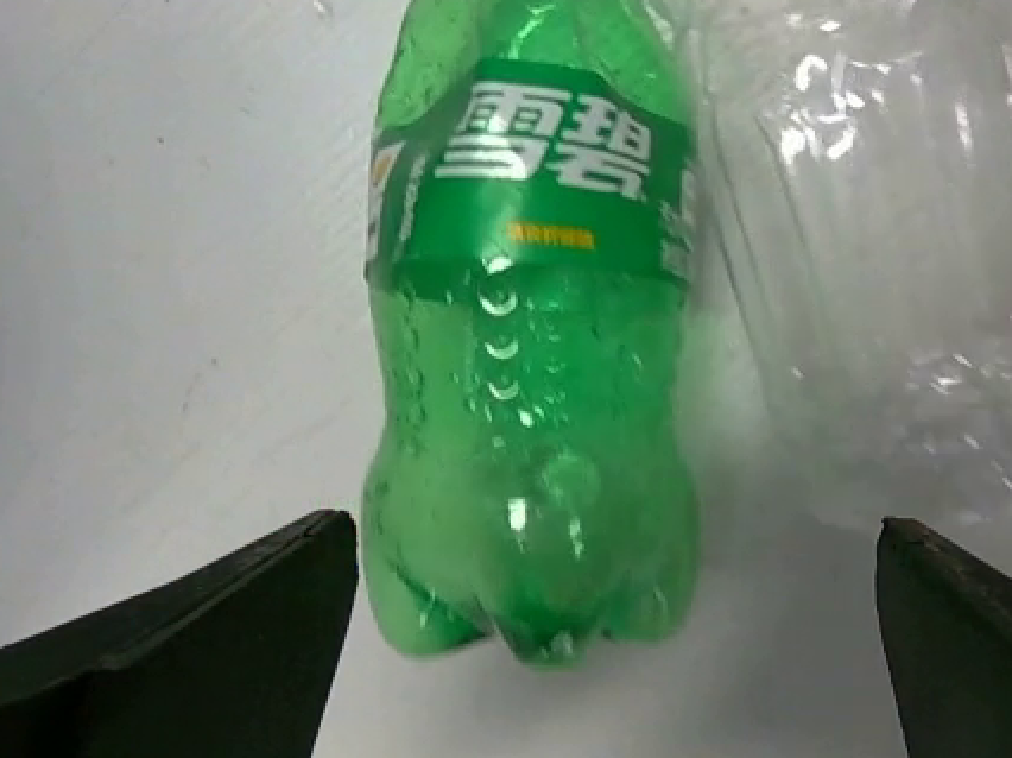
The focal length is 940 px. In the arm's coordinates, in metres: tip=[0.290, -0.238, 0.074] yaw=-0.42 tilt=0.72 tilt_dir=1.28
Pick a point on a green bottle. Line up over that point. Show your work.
Green bottle: at (526, 326)
Going straight down, the gripper lands at: (615, 525)
Offset right in the image ~ -0.013 m
Offset up in the image ~ 0.032 m
Image right, in the arm's axes = (cos(yaw), sin(yaw)) = (cos(-0.42), sin(-0.42)) = (0.913, -0.408)
Image up, in the arm's axes = (-sin(yaw), cos(yaw)) = (0.408, 0.913)
Move = offset right * image right + offset up * image up = -0.013 * (0.913, -0.408) + 0.032 * (0.408, 0.913) = (0.001, 0.035) m
Target = tip + move = (0.290, -0.238) + (0.001, 0.035) = (0.291, -0.203) m
Distance to move = sqrt(0.001**2 + 0.035**2) = 0.035 m
Lined up before the move (within 0.02 m)? 0.035 >= 0.02, so no
